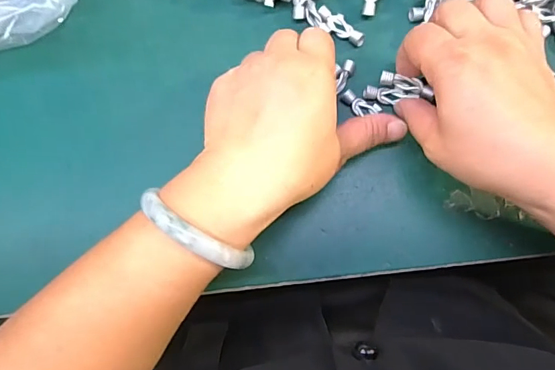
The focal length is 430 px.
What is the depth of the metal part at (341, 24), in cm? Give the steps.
Edge pixels: (317, 9), (364, 40)
True size ~ 3.9 cm
Apparent size = sqrt((364 - 317)**2 + (40 - 9)**2) = 56 px
Distance from the camera = focal length * true size / apparent size = 430 * 3.9 / 56 = 29.9 cm
